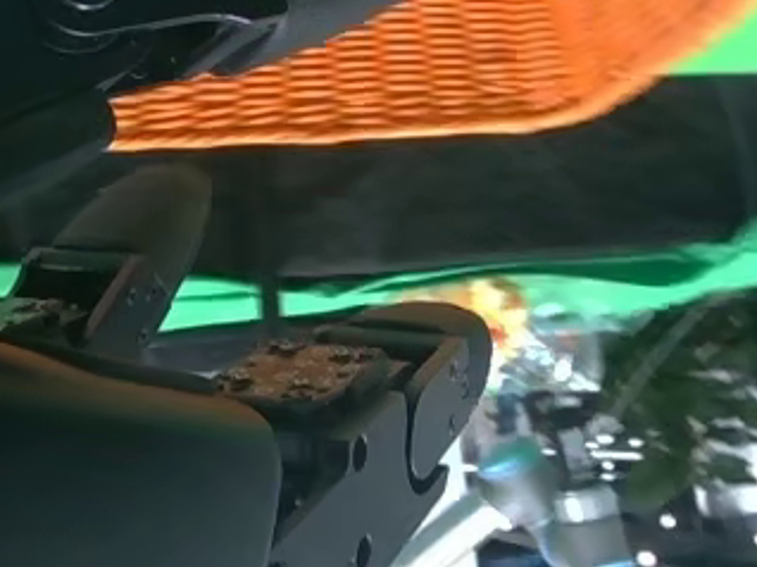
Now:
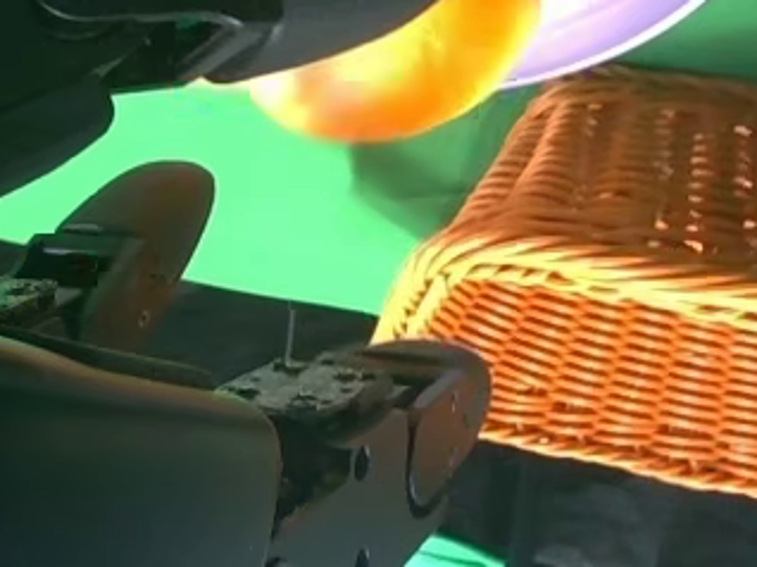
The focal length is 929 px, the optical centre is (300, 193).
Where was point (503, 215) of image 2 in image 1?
out of view
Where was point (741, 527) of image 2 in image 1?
[443, 200]
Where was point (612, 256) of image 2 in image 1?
out of view
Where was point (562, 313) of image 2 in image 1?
hidden
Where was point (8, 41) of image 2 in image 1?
on the gripper
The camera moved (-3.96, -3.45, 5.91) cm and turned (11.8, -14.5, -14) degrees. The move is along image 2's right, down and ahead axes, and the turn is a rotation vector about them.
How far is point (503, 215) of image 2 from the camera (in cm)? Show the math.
Same point in image 1: out of view, so can't triangulate
Depth: about 25.1 cm
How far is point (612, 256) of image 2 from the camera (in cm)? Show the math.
Same point in image 1: out of view, so can't triangulate
Depth: about 22.5 cm
